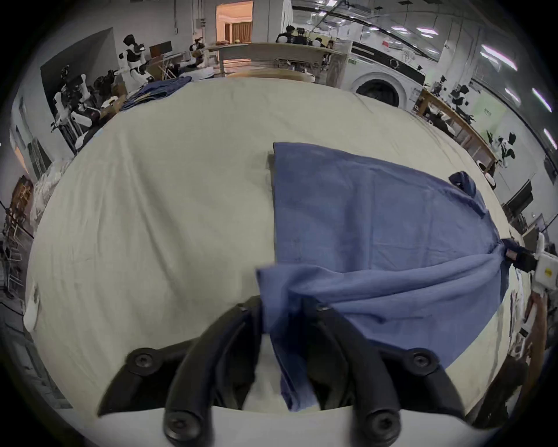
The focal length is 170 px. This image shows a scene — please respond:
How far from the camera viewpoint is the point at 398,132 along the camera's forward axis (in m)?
0.341

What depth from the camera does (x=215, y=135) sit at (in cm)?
24.1

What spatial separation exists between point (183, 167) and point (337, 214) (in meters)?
0.216

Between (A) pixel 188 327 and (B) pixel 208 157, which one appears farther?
(B) pixel 208 157

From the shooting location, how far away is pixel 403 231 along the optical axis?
0.196 metres

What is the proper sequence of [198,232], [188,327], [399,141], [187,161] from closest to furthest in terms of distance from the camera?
[188,327] < [198,232] < [187,161] < [399,141]

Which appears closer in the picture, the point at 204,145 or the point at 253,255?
the point at 253,255

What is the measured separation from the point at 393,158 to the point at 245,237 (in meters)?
0.312

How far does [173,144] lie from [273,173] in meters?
0.189

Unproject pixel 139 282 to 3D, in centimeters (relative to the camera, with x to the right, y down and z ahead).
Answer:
(-14.4, 6.0, 12.4)

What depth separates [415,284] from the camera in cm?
15.1

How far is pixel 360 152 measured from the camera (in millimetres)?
251

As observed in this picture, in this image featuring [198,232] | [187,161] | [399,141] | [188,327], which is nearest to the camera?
[188,327]

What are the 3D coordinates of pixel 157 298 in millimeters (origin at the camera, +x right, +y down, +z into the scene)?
(-116, 72, 120)

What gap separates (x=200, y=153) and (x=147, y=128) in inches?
8.81

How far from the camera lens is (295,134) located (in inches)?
10.05

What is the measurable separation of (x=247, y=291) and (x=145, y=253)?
11.7cm

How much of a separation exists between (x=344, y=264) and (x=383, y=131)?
366mm

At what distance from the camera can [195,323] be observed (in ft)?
0.382

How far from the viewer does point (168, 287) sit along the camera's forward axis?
126mm

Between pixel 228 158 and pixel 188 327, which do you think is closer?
pixel 188 327

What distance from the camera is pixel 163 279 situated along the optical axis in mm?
129

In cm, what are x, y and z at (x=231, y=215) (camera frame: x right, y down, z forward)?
(-5.0, -0.9, 16.9)
